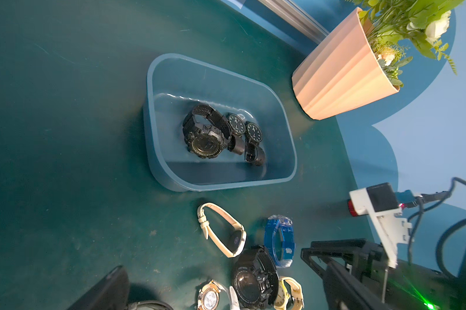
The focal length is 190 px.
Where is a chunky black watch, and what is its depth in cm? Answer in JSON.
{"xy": [255, 279], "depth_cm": 24.3}
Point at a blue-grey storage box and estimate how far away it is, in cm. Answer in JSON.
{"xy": [185, 82], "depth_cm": 28.2}
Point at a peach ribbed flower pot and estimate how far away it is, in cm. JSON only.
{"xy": [338, 79], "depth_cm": 43.5}
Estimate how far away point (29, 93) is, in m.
0.196
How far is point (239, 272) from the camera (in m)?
0.258
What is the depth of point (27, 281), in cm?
16.2
